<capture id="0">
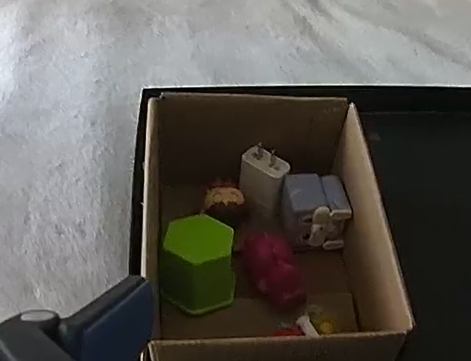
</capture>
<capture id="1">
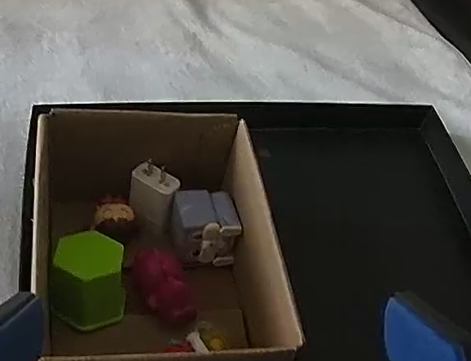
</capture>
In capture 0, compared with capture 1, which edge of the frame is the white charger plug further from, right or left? left
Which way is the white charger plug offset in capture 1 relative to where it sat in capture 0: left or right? left
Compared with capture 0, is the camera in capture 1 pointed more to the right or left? right
